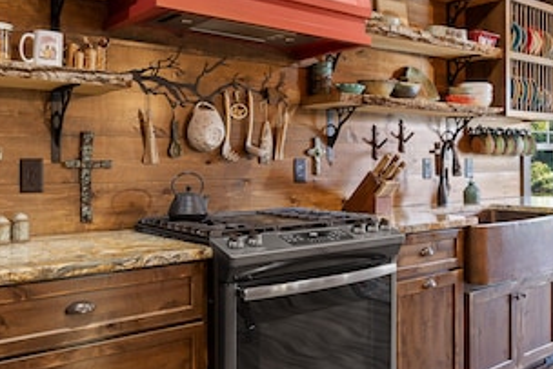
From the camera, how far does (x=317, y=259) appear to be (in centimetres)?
213

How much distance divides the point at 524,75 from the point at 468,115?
2.02 feet

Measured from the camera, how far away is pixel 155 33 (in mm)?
2532

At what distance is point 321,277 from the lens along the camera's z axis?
2141 millimetres

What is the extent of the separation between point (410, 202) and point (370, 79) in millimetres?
784

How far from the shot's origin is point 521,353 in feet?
10.1

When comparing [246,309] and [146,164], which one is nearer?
[246,309]

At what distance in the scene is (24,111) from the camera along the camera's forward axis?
2.27 meters

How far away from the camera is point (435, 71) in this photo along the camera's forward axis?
3705 mm

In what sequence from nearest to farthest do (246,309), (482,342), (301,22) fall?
(246,309), (301,22), (482,342)

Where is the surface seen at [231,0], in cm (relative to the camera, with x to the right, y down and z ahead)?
(-16, -67, 223)

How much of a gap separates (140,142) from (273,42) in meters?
0.74

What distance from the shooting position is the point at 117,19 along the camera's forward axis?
2330mm

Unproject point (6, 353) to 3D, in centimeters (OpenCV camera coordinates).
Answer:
(-68, 43, 167)

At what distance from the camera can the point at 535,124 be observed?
4.50 metres

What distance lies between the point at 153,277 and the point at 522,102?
2840 mm

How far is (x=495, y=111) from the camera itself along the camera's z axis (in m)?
3.60

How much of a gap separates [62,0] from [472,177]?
2.65 m

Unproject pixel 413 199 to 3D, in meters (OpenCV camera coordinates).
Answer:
(0.82, 0.08, 3.54)

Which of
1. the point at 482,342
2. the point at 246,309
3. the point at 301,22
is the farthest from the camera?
the point at 482,342

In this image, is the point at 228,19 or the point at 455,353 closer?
the point at 228,19

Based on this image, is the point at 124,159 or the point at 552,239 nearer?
the point at 124,159

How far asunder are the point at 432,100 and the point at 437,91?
1.50 feet
